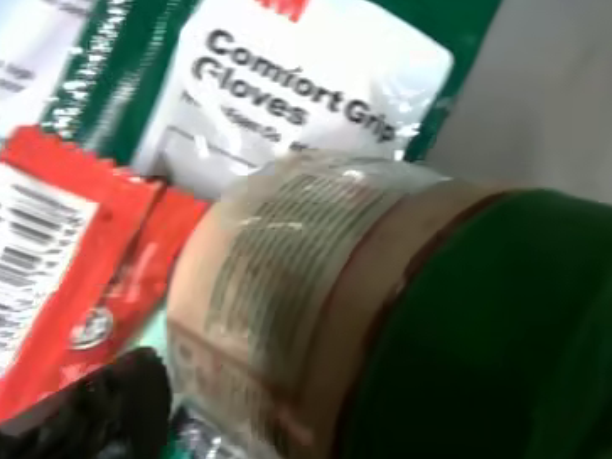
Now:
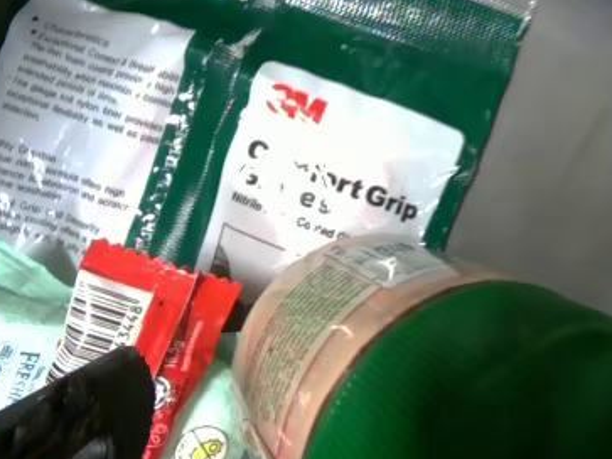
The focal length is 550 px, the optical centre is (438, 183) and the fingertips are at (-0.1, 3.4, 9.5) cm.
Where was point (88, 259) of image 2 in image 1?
[11, 152]
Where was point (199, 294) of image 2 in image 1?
[157, 209]
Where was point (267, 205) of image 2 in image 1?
[227, 108]
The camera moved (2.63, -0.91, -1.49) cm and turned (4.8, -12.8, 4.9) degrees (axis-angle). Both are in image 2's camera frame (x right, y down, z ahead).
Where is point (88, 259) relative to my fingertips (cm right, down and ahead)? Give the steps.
In image 1: (11, 152)
Lens distortion: small
Corrected for the turn = (11, 152) rotated by (-4.8, 12.8, -4.9) degrees = (182, 226)
Parallax in x = 182 − 88 = 94 px
Pixels from centre = 182 − 438 = -256 px
Depth = (focal length × move right − pixels from centre × move ahead) ÷ parallax = (550 × 2.63 − (-256) × (-1.49)) ÷ 94 = (1446.5 − 381.44) ÷ 94 = 1065.06 ÷ 94 = 11.3 cm
Right of the camera = (x − centre x) × depth ÷ focal length = (88 − 438) × 11.3 ÷ 550 = -7.2 cm
Down from the camera = (y − centre y) × depth ÷ focal length = (259 − 183) × 11.3 ÷ 550 = 1.6 cm
Offset = (right, down, depth) − fingertips = (-7.2, 1.6, 11.3) − (-0.1, 3.4, 9.5) = (-7.1, -1.8, 1.8) cm
Would closing now pinch that exact spot? no
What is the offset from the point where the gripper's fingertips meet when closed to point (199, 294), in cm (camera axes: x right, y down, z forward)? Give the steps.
In image 1: (157, 209)
Lens distortion: small
Corrected for the turn = (157, 209) rotated by (-4.8, 12.8, -4.9) degrees = (301, 269)
Parallax in x = 301 − 199 = 102 px
Pixels from centre = 301 − 438 = -137 px
Depth = (focal length × move right − pixels from centre × move ahead) ÷ parallax = (550 × 2.63 − (-137) × (-1.49)) ÷ 102 = (1446.5 − 204.13) ÷ 102 = 1242.37 ÷ 102 = 12.2 cm
Right of the camera = (x − centre x) × depth ÷ focal length = (199 − 438) × 12.2 ÷ 550 = -5.3 cm
Down from the camera = (y − centre y) × depth ÷ focal length = (294 − 183) × 12.2 ÷ 550 = 2.5 cm
Offset = (right, down, depth) − fingertips = (-5.3, 2.5, 12.2) − (-0.1, 3.4, 9.5) = (-5.2, -0.9, 2.7) cm
Would closing now pinch that exact spot? no
